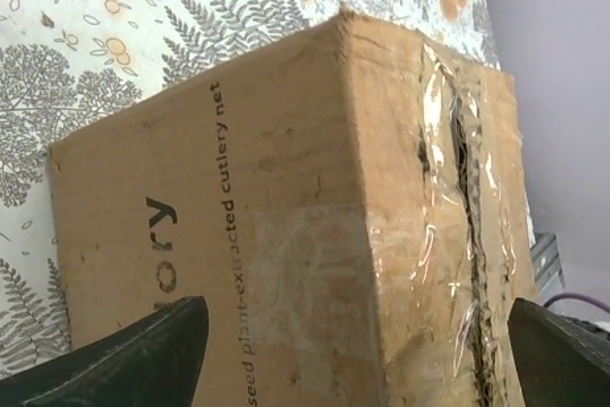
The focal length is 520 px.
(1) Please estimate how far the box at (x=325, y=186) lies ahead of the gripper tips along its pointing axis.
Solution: 2.4 cm ahead.
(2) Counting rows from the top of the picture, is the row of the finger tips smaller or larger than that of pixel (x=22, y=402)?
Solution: The row number is smaller for the finger tips.
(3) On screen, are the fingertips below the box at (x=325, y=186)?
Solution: Yes.
